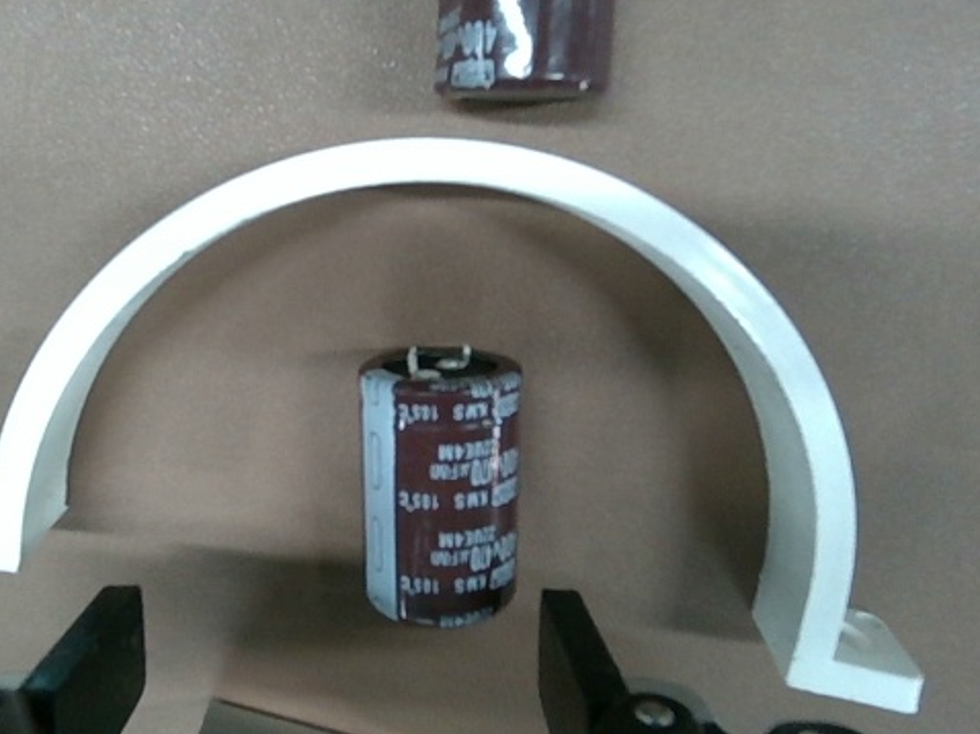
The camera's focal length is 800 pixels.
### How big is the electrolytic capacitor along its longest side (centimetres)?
Roughly 5.2 centimeters.

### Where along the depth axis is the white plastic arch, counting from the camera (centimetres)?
Roughly 13.1 centimeters.

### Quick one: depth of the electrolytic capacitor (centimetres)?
Roughly 13.9 centimeters.

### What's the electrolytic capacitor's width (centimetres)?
Roughly 2.8 centimeters.

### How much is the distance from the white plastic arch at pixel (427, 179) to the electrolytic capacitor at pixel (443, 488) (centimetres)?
Roughly 5.3 centimeters.

